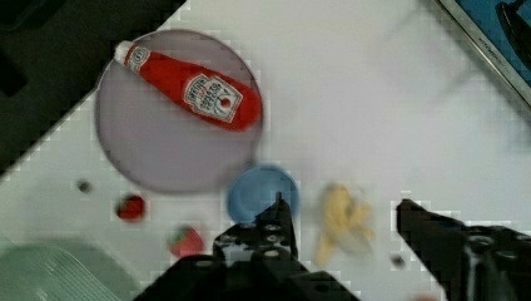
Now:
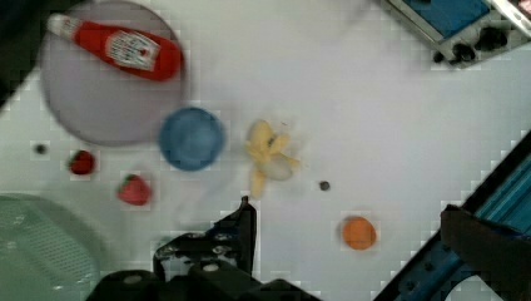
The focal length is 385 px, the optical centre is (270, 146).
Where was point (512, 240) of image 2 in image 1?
on the gripper
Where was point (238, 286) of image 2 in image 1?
on the gripper
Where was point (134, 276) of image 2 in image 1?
on the gripper
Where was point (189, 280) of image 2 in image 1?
on the gripper
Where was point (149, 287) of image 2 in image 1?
on the gripper
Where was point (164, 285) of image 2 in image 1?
on the gripper
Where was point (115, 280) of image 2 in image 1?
on the gripper
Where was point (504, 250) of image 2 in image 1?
on the gripper
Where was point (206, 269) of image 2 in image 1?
on the gripper
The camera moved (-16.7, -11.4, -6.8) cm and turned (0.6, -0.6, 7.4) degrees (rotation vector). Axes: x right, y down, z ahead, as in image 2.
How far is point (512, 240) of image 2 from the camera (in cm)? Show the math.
In image 1: it moves with the camera, so can't triangulate
Depth: about 12.7 cm
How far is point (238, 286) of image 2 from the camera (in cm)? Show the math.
In image 1: it moves with the camera, so can't triangulate
Depth: about 9.3 cm
